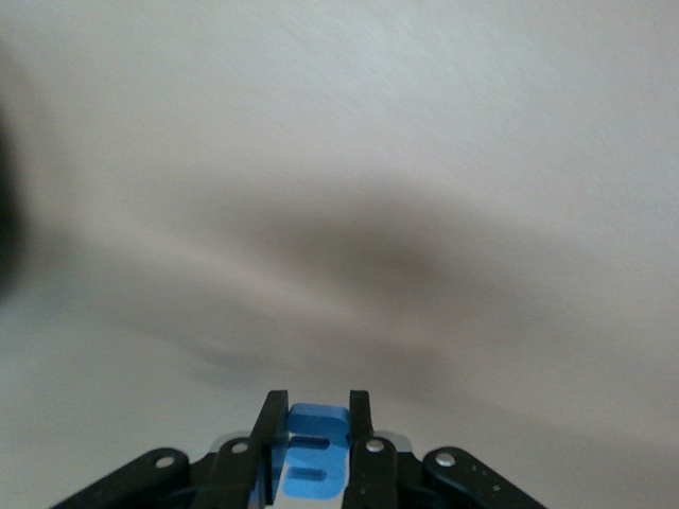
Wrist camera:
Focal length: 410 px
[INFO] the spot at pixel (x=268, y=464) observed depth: 126 mm
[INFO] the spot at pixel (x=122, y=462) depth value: 239 mm
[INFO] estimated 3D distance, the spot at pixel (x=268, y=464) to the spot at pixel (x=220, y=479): 31 mm
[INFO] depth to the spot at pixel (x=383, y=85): 171 mm
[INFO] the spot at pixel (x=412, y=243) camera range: 189 mm
